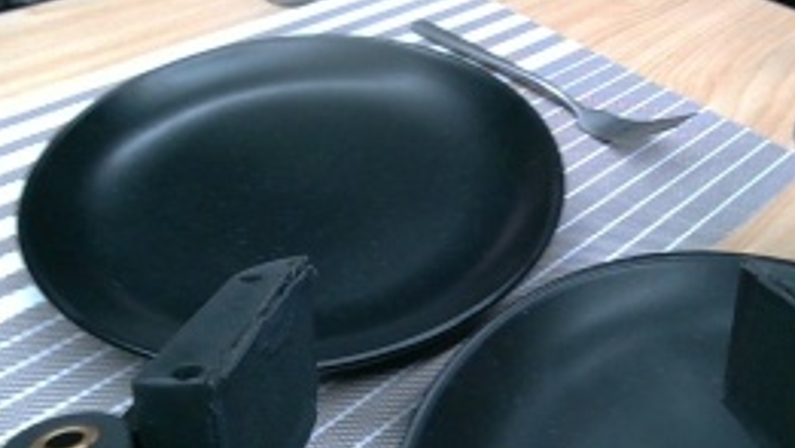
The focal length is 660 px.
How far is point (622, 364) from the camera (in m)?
0.216
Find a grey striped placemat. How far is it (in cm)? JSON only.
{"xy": [1, 364], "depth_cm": 22.6}
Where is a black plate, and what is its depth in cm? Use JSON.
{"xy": [336, 150], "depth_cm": 30.7}
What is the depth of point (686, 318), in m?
0.225
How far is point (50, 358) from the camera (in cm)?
22.8
